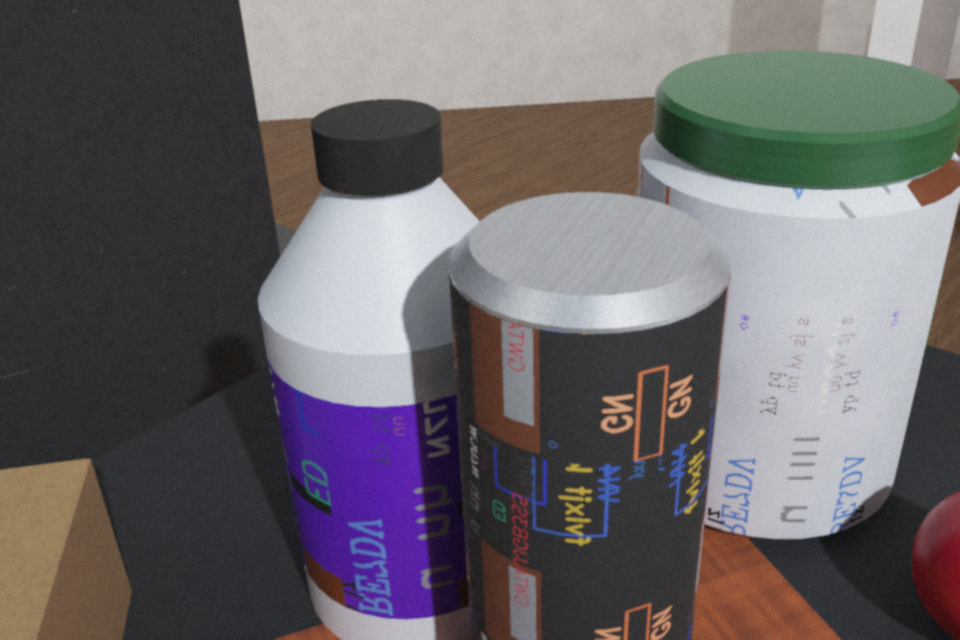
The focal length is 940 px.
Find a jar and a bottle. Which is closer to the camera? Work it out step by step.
Jar: pixel (811, 267), depth ≈ 24.1 cm
Bottle: pixel (374, 377), depth ≈ 21.4 cm
Depths: 21.4 < 24.1
Closer to the camera: bottle
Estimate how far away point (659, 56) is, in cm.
361.7
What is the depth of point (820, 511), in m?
0.282
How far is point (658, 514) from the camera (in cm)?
18.1
